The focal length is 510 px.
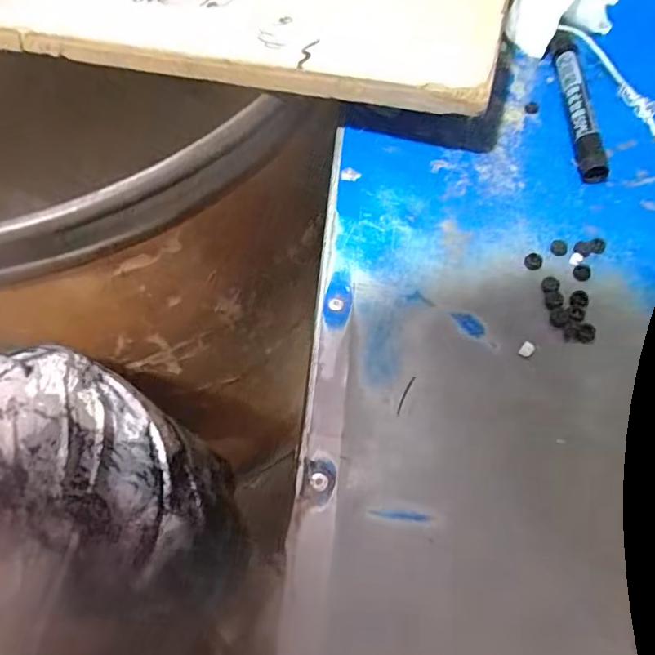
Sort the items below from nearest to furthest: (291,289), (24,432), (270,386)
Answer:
(24,432) → (291,289) → (270,386)

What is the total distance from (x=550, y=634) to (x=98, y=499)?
24.0cm

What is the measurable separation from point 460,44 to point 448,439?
314 mm

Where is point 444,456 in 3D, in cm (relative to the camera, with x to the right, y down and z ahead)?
(4.9, 5.4, 21.1)

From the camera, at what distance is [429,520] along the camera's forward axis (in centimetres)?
19.8

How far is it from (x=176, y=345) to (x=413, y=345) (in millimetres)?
222

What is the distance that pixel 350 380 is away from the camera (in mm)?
227

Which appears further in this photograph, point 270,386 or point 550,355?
point 270,386

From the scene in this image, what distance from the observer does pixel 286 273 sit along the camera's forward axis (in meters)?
0.422

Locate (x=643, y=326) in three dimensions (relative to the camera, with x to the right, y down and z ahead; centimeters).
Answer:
(15.0, -0.1, 24.1)

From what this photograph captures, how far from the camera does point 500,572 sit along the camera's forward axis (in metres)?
0.191

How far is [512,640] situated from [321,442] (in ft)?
0.323

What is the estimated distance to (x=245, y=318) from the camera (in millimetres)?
422

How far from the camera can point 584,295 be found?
0.249 meters

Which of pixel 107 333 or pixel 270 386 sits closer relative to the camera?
pixel 107 333

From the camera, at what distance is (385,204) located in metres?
0.277

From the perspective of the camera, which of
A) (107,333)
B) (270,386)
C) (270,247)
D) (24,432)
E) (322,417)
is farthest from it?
(270,386)

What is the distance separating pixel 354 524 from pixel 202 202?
0.203m

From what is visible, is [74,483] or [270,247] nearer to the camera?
[74,483]

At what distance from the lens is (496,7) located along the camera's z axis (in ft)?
1.090

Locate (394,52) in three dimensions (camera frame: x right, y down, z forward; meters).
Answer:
(0.056, -0.231, 0.426)

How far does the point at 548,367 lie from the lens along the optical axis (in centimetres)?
23.2

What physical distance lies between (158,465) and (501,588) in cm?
21.7
